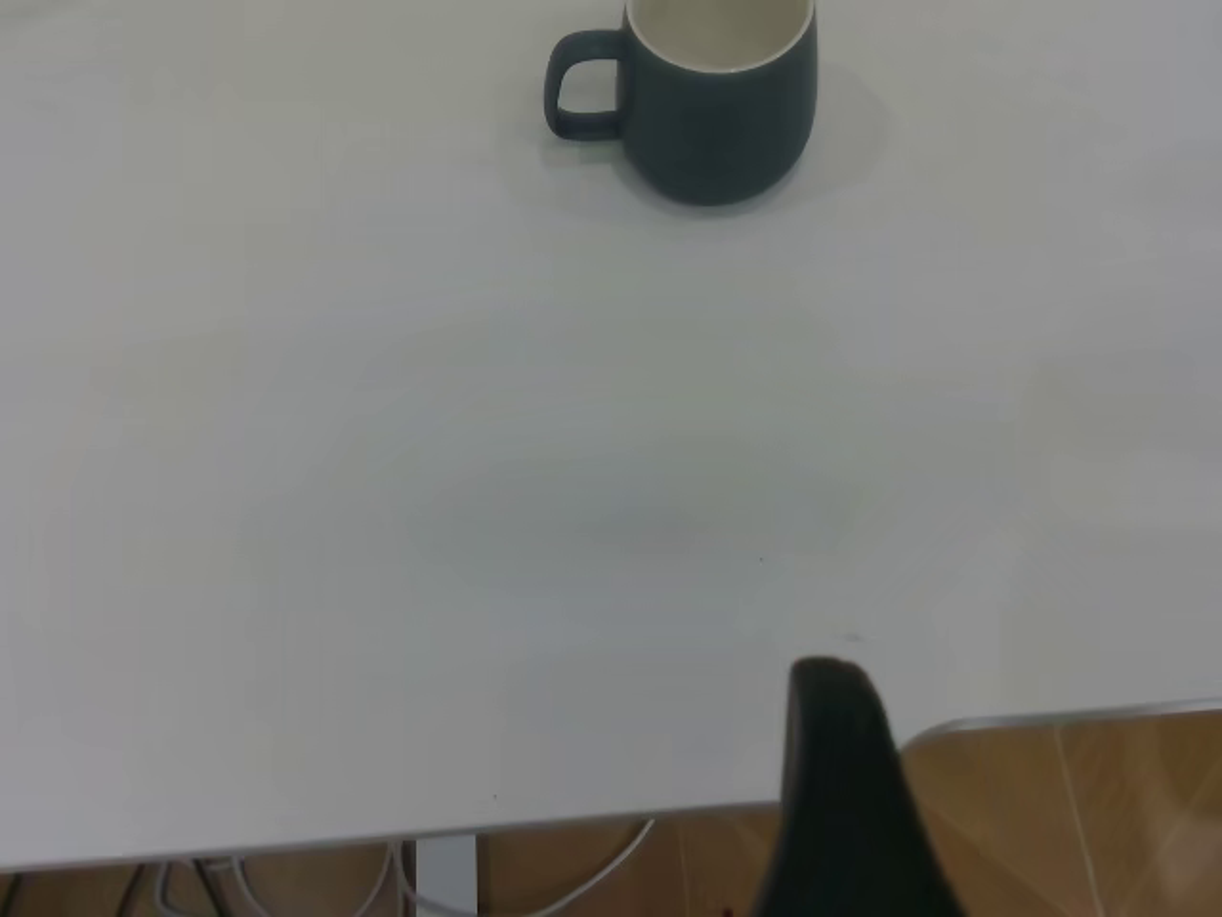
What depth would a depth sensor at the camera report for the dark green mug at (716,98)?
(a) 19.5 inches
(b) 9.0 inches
a
